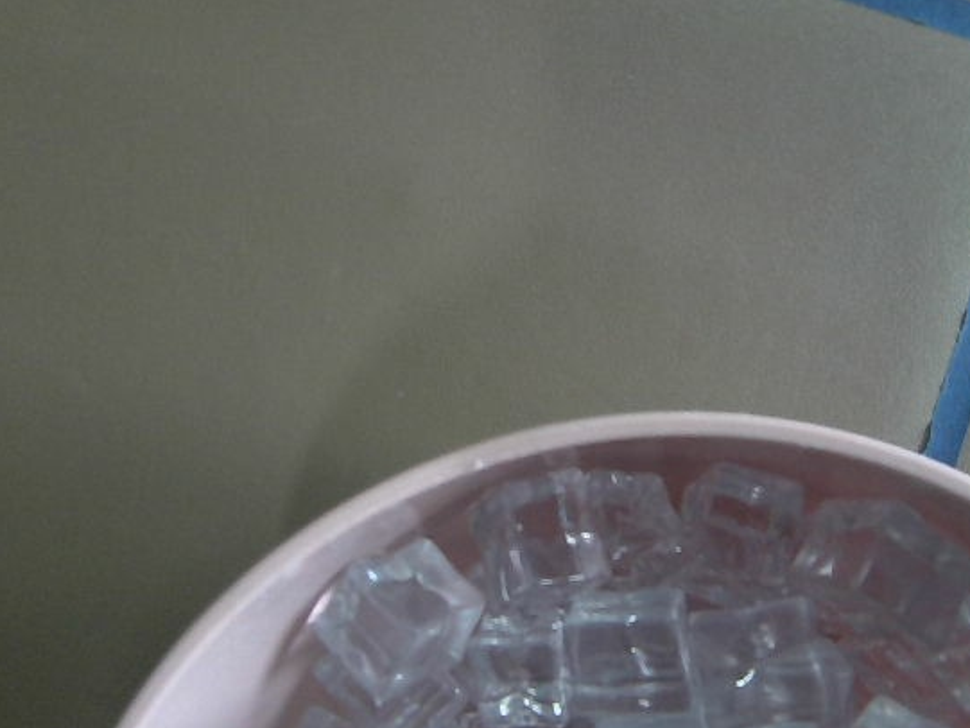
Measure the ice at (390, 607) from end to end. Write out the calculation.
True span: about 2.9 cm
Endpoints: (350, 565), (448, 668)
Apparent span = sqrt((448 - 350)^2 + (668 - 565)^2) = 142 px
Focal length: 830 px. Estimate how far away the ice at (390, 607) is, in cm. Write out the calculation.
Distance = focal length * true span / apparent span = 830 * 2.9 / 142 = 17.0 cm
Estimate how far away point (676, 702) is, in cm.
16.4
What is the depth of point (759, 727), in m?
0.162
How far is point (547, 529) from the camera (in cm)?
17.0
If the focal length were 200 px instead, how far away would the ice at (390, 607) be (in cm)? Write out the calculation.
Distance = focal length * true span / apparent span = 200 * 2.9 / 142 = 4.1 cm
